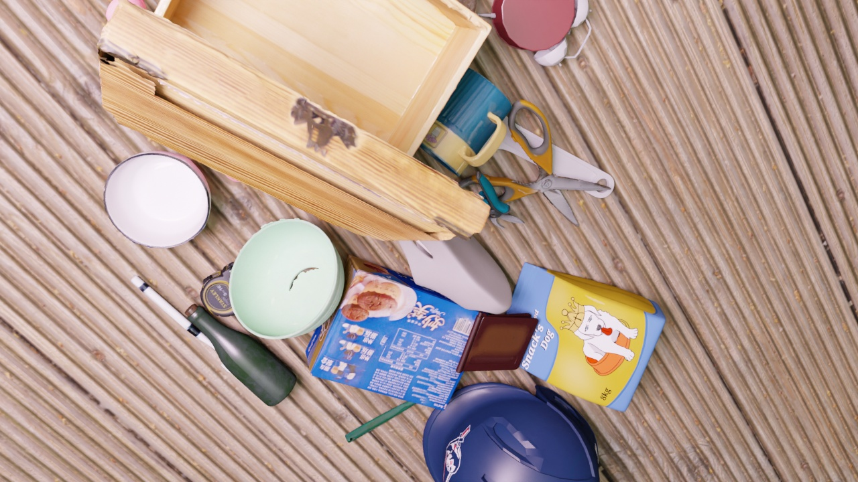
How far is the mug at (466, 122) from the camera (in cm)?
73.2
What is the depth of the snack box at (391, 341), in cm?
83.6
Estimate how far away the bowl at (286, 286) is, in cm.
77.7
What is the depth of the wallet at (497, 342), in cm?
85.2
